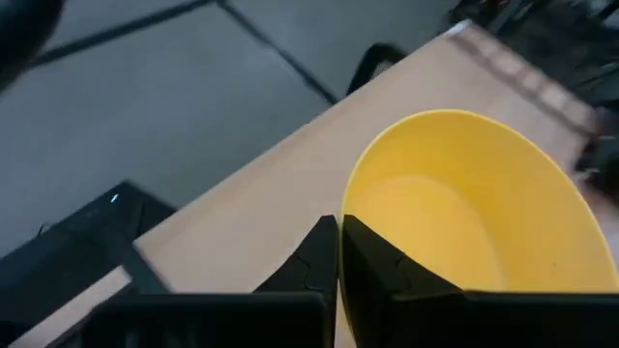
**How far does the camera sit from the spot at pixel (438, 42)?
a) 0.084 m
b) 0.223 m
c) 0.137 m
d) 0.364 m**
d

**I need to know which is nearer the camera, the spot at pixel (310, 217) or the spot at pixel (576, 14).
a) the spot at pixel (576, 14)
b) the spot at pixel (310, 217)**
b

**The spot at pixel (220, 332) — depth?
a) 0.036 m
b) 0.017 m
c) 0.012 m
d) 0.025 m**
a

